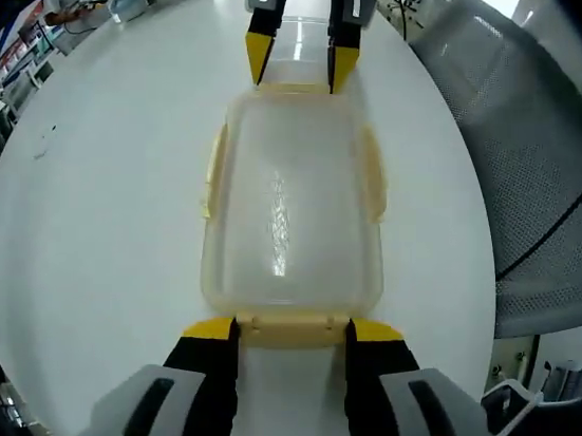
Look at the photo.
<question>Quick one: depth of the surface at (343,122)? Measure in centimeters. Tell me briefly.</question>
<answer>The range from the camera to the surface at (343,122) is 17.1 centimeters.</answer>
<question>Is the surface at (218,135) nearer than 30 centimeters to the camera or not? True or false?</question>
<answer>True</answer>
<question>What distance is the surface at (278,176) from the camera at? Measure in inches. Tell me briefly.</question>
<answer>The surface at (278,176) is at a depth of 6.0 inches.</answer>
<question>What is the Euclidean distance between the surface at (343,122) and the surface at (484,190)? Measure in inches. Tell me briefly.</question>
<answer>The surface at (343,122) and the surface at (484,190) are 6.9 inches apart.</answer>
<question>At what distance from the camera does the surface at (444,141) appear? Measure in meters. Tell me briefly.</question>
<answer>In this image, the depth of the surface at (444,141) is roughly 0.173 meters.</answer>
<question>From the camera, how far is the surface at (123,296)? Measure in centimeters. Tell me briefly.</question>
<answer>The camera is separated from the surface at (123,296) by 12.1 centimeters.</answer>
